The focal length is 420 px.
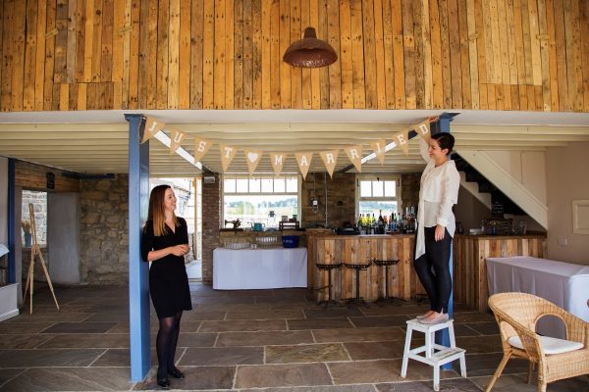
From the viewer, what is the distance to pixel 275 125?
4934 millimetres

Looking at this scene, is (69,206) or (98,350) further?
(69,206)

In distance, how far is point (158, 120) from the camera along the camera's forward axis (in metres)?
4.32

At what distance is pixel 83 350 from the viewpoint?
15.9 feet

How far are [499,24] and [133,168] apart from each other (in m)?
3.88

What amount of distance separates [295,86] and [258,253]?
5008mm

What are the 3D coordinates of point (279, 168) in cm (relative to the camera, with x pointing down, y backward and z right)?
(-32, -481, -17)

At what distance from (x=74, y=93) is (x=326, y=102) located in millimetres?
2373

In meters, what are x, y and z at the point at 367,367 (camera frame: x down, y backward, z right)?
(1.71, -4.21, 0.73)

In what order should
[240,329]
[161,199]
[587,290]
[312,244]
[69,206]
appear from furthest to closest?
1. [69,206]
2. [312,244]
3. [240,329]
4. [587,290]
5. [161,199]

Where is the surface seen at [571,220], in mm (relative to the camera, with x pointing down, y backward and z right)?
(360, -6070, 3987)

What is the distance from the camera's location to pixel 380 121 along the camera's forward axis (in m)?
4.61

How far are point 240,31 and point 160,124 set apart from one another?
120 cm

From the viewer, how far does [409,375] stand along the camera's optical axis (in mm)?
3963

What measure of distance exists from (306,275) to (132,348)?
16.3 ft

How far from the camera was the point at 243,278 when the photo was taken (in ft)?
27.6

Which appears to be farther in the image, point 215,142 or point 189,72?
point 215,142

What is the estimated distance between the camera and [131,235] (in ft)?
13.2

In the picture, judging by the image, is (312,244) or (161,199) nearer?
(161,199)

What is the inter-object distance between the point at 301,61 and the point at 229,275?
5.69m

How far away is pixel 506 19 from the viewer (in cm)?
423

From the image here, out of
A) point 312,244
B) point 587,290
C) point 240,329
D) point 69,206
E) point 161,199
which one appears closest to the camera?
point 161,199

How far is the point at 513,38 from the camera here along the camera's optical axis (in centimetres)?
422
